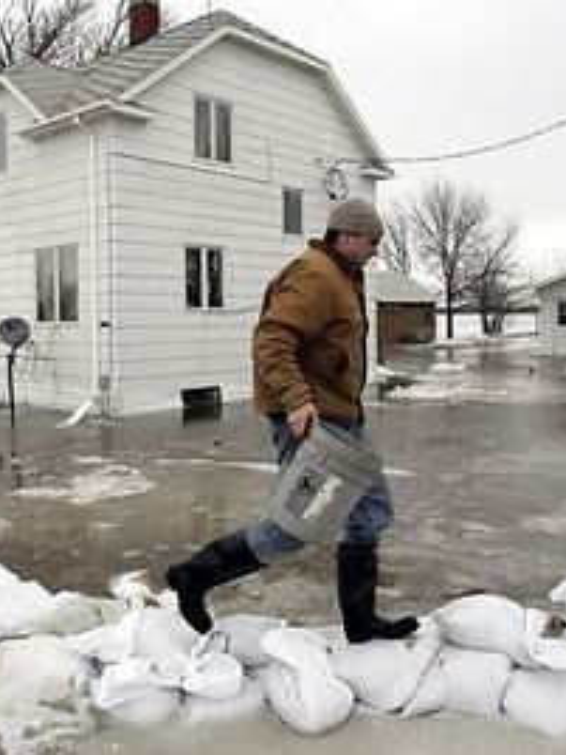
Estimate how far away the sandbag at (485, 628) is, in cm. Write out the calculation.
Edges: (432, 614), (524, 639)
True size: about 34.0 cm
Size in the image = sqrt((524 - 432)^2 + (639 - 614)^2) = 95 px
Focal length: about 840 px
Depth = focal length * true size / size in the image = 840 * 34.0 / 95 = 300.6 cm
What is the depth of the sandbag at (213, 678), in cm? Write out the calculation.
Edges: (182, 676), (246, 676)
True size: about 21.5 cm
Size in the image = 246 - 182 = 64 px
Depth = focal length * true size / size in the image = 840 * 21.5 / 64 = 282.2 cm
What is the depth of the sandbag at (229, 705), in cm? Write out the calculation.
Edges: (184, 715), (264, 692)
True size: about 27.2 cm
Size in the image = sqrt((264 - 184)^2 + (715 - 692)^2) = 83 px
Depth = focal length * true size / size in the image = 840 * 27.2 / 83 = 275.3 cm
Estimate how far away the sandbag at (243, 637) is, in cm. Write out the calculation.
Edges: (215, 625), (278, 624)
True size: about 22.8 cm
Size in the image = sqrt((278 - 215)^2 + (625 - 624)^2) = 63 px
Depth = focal length * true size / size in the image = 840 * 22.8 / 63 = 304.0 cm
